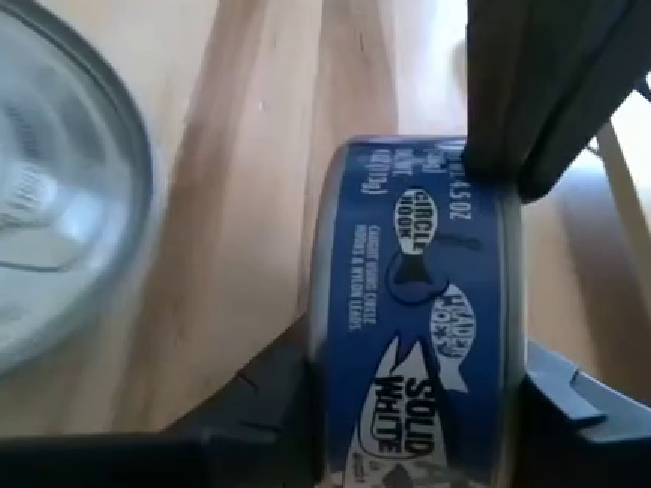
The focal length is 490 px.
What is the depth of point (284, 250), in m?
0.157
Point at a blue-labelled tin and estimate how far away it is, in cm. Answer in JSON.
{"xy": [416, 262], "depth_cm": 7.8}
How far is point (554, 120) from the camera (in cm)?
8.0
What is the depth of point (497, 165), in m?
0.082
